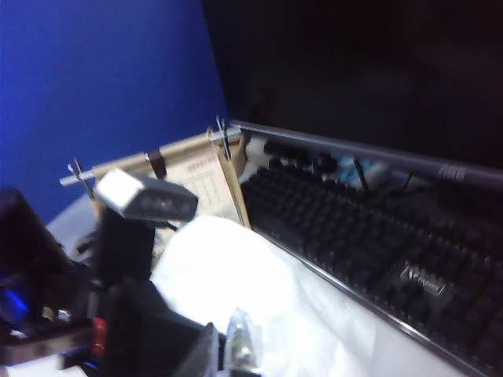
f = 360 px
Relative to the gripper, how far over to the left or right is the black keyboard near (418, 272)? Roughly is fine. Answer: Right: 18 cm
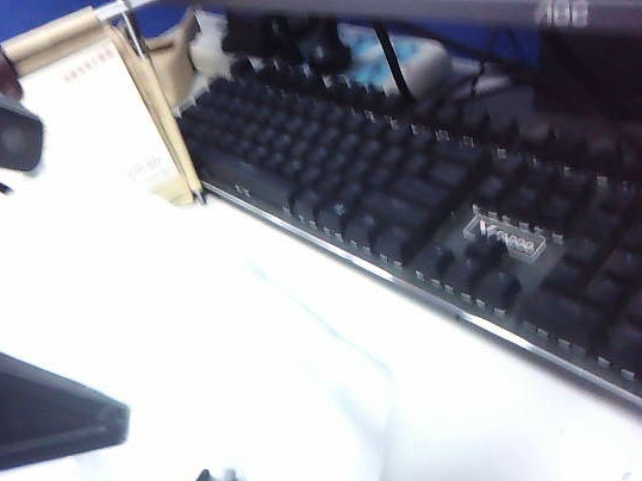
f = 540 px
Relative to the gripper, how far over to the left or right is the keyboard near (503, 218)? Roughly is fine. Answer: Right: 14 cm
